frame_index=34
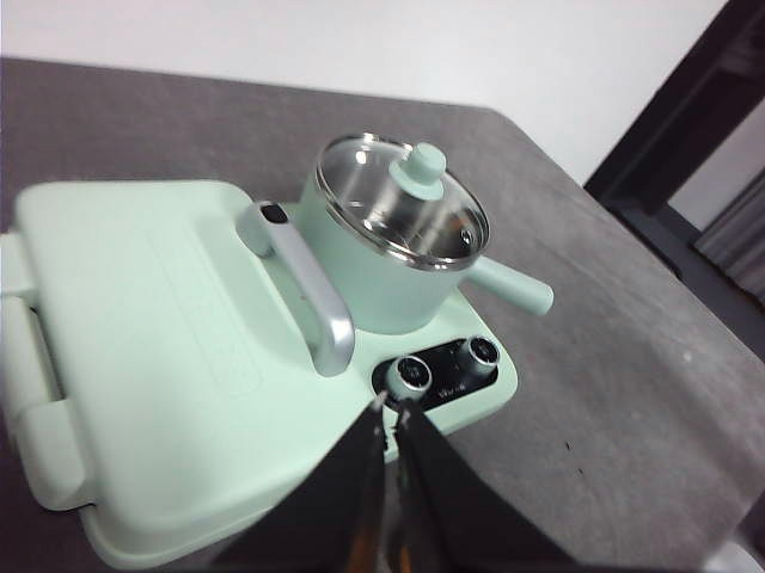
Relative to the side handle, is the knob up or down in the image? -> down
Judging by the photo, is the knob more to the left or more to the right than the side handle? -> right
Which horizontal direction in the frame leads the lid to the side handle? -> left
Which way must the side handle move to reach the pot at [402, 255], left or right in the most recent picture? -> right
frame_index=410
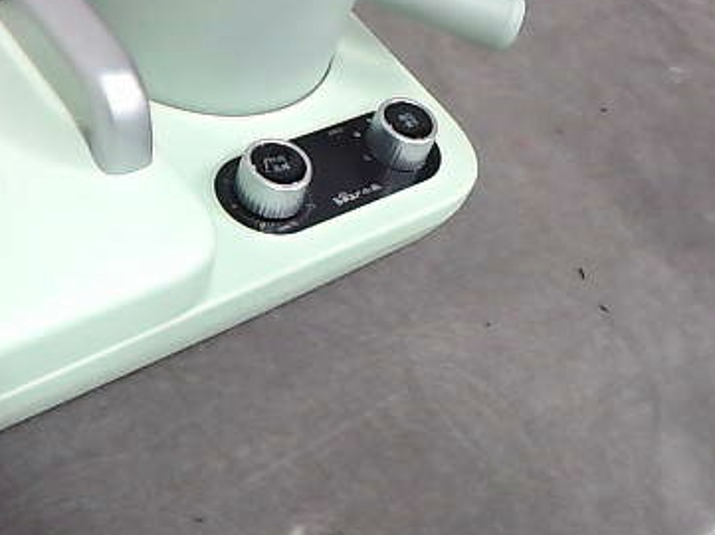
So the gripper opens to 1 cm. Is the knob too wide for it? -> yes
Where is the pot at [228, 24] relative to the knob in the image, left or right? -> left
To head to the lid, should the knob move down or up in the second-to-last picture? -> up
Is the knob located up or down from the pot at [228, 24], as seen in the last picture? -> down
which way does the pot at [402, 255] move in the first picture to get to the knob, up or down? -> down
